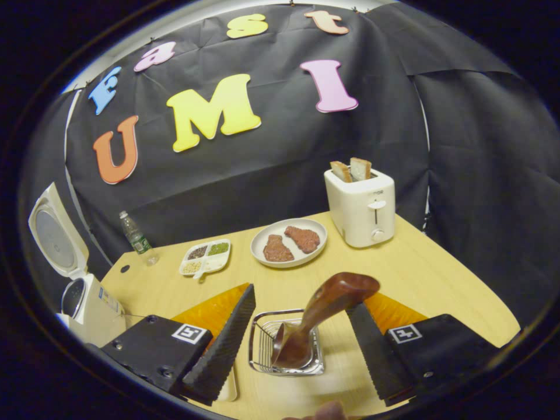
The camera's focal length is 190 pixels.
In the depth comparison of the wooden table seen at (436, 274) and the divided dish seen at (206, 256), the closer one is the wooden table.
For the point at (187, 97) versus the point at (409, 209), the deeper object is the point at (409, 209).
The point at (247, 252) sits 0.486 m from the camera.
